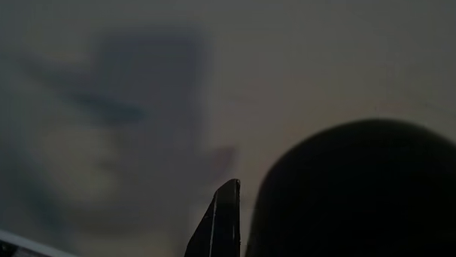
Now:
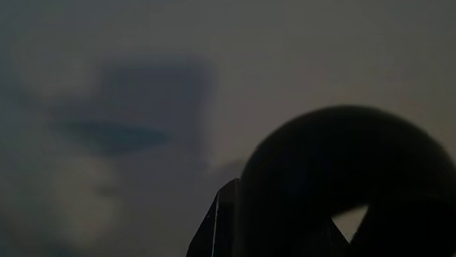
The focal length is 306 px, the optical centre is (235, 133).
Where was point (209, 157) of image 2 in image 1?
[246, 106]
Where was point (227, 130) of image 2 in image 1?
[273, 74]
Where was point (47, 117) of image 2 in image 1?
[63, 49]
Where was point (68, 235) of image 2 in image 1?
[78, 187]
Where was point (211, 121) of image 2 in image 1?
[257, 62]
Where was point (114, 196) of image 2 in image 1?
[131, 146]
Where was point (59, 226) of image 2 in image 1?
[69, 177]
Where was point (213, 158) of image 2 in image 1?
[250, 107]
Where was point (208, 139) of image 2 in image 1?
[249, 84]
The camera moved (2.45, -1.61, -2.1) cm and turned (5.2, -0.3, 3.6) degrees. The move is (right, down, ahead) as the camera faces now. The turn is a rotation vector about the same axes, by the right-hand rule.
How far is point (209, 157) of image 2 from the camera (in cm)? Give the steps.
Match in image 1: (246, 106)
Lens distortion: small
With the camera's turn undone = (246, 106) rotated by (-5.2, 0.3, -3.6) degrees = (247, 133)
Disparity in x = 247 - 209 = 38 px
Pixels from centre = 247 - 235 = 12 px
Depth = (focal length · move right - pixels from centre · move ahead) / disparity = (306 · 2.45 - 12 · (-2.1)) / 38 = (749.7 - (-25.2)) / 38 = 774.9 / 38 = 20.4 cm
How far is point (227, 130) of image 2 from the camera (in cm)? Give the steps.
Match in image 1: (273, 74)
Lens distortion: small
With the camera's turn undone = (273, 74) rotated by (-5.2, 0.3, -3.6) degrees = (271, 100)
Disparity in x = 271 - 227 = 44 px
Pixels from centre = 271 - 235 = 36 px
Depth = (focal length · move right - pixels from centre · move ahead) / disparity = (306 · 2.45 - 36 · (-2.1)) / 44 = (749.7 - (-75.6)) / 44 = 825.3 / 44 = 18.8 cm
